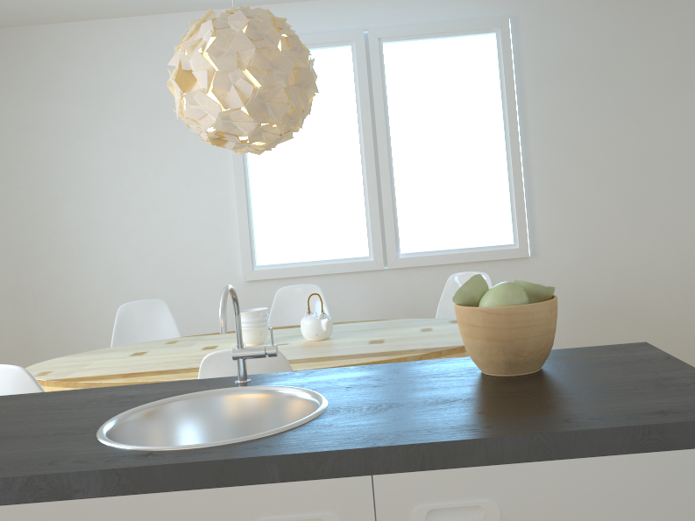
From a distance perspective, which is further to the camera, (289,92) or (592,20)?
(592,20)

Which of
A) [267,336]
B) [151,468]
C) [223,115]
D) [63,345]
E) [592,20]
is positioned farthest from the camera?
[63,345]

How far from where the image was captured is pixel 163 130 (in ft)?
16.9

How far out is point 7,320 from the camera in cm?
529

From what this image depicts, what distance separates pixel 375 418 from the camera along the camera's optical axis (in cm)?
130

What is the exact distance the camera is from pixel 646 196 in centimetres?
500

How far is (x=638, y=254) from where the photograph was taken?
5.03 m

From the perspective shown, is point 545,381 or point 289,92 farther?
point 289,92

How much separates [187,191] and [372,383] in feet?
12.6

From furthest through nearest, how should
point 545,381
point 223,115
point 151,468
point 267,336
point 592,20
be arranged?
point 592,20, point 267,336, point 223,115, point 545,381, point 151,468

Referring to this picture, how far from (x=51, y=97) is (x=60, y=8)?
0.64 metres

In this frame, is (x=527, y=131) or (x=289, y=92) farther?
(x=527, y=131)

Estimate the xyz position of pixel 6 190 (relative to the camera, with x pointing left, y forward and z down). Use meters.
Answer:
(2.26, 5.23, -0.47)

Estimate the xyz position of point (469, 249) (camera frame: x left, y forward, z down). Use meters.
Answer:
(-0.80, 5.06, -0.08)

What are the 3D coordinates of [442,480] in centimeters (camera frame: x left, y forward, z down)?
(-14, 115, 32)

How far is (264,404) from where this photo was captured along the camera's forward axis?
5.25 feet

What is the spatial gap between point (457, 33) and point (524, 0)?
502mm

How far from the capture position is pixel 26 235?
5245mm

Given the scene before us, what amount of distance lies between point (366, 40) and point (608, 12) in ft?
5.25

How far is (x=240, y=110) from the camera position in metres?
3.11

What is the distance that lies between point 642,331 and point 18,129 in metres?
4.33

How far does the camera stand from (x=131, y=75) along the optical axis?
5.13 meters

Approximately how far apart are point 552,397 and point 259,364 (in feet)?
4.26
